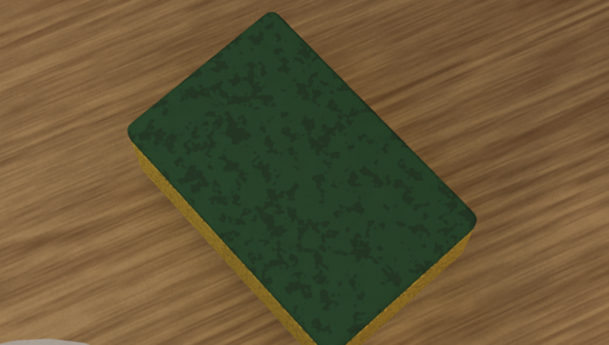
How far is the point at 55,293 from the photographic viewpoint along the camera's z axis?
388 millimetres

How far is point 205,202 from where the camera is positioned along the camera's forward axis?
1.185 feet

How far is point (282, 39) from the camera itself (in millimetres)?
378

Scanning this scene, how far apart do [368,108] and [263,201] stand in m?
0.042

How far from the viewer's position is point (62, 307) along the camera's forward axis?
15.22 inches

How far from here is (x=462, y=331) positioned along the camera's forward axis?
384mm

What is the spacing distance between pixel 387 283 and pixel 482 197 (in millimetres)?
60

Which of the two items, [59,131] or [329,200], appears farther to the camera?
[59,131]

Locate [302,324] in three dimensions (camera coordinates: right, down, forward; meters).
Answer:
(-0.001, 0.043, 0.350)

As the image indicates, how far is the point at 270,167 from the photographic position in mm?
364

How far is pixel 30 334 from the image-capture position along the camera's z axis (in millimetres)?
384

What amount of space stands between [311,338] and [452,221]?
53 millimetres

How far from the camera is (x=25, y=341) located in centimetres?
28.0

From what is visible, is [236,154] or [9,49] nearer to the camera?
[236,154]

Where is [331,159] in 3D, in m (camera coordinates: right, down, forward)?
(0.008, -0.004, 0.365)

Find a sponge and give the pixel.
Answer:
[301,186]

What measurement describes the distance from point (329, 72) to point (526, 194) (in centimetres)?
7.7
